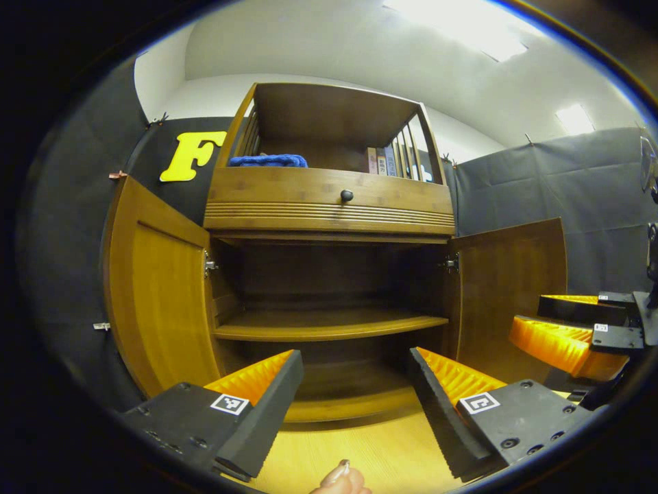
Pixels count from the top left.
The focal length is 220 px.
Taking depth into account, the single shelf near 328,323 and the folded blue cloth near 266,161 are 18 inches apart.
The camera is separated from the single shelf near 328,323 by 19 inches.
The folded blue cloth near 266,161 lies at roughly 19 inches from the camera.
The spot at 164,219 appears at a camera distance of 9 inches.
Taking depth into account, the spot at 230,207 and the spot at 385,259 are 22 inches apart.
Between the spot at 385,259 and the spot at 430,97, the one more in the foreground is the spot at 385,259.
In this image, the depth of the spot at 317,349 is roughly 30 inches.
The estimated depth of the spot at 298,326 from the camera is 18 inches.
